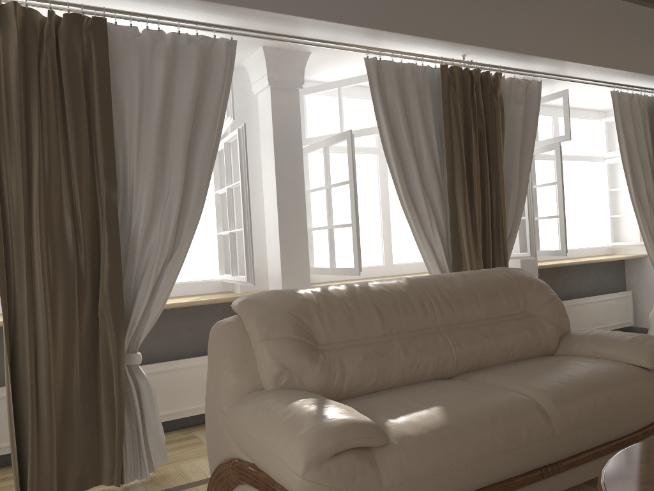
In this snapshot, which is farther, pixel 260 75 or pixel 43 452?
pixel 260 75

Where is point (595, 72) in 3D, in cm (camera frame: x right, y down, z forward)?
(210, -135, 442)

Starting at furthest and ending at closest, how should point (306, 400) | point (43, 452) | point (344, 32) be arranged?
1. point (344, 32)
2. point (43, 452)
3. point (306, 400)

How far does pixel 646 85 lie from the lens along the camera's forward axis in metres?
4.92

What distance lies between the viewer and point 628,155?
468 centimetres

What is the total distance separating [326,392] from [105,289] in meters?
1.14

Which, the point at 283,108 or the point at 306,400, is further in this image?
the point at 283,108

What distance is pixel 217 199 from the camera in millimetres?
3758

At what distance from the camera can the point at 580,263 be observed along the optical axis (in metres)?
5.10

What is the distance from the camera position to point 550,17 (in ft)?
13.2

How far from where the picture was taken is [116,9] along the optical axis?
2.64 meters

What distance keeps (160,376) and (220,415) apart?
1.30 metres

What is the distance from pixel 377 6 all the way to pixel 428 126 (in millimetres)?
811

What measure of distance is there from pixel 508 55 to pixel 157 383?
312cm

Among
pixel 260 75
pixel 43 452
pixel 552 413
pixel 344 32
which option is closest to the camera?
pixel 552 413

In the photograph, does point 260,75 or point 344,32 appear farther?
point 260,75

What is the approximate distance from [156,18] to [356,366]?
74.6 inches

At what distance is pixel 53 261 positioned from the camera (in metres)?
2.47

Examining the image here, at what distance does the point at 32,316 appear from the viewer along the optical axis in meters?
2.45

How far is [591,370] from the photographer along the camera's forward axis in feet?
8.03

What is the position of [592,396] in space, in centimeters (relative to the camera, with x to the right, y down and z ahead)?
(106, 60, 226)

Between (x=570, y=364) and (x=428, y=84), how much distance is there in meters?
1.98

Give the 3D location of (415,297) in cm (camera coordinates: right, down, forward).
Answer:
(42, 24, 266)
